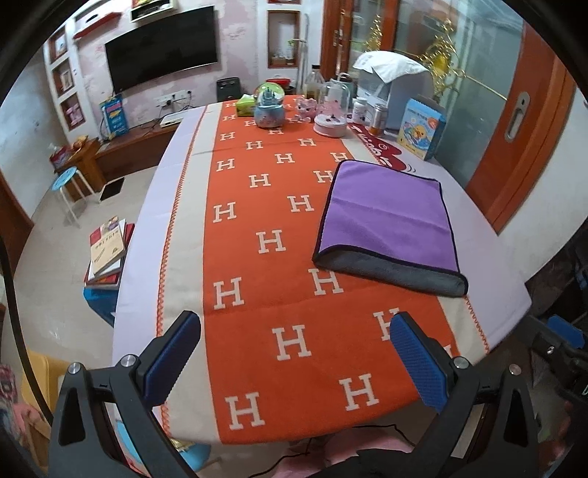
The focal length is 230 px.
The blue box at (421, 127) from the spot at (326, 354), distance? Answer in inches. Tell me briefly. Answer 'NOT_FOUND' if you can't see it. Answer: It comes to 26.9 in.
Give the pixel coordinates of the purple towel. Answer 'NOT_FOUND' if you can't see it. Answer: (390, 217)
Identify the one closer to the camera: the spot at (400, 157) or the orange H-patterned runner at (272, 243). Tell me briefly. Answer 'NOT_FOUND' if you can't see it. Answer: Should be the orange H-patterned runner at (272, 243).
